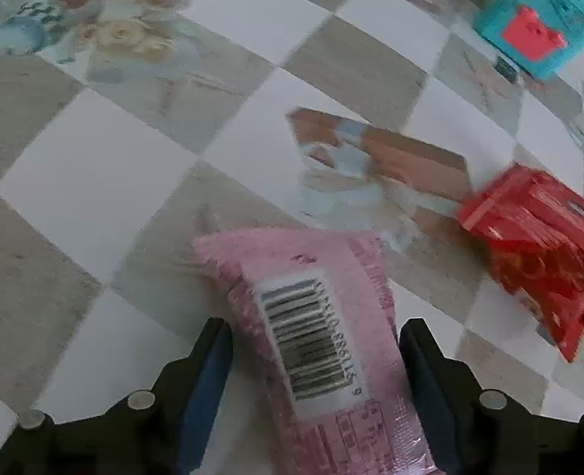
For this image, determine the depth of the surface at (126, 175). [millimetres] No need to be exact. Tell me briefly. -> Maybe 136 mm.
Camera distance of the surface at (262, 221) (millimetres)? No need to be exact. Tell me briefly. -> It's 144 mm away.
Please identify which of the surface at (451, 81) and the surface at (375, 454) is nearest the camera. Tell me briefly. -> The nearer one is the surface at (375, 454).
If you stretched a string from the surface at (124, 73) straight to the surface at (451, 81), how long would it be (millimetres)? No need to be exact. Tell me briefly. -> About 177 mm apart.
